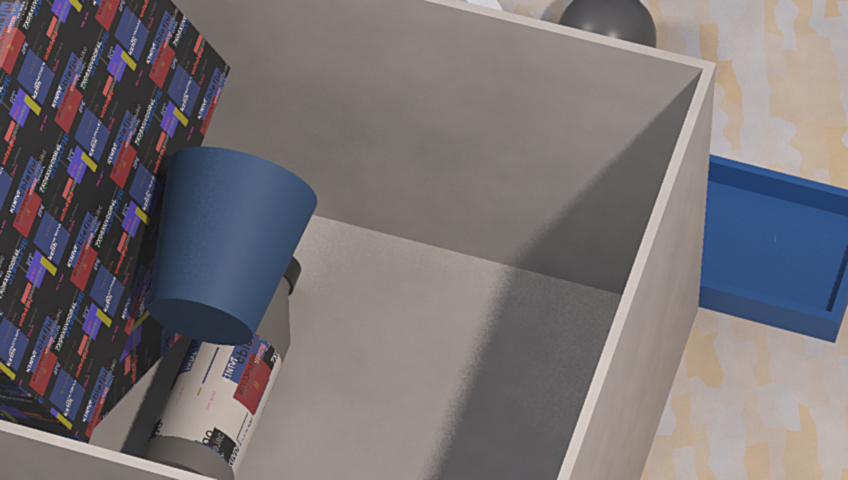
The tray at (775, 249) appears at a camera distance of 1.93 m.
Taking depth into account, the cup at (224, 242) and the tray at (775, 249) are 0.36 m apart.
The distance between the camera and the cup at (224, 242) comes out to 1.70 m.
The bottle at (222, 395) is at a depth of 1.83 m.
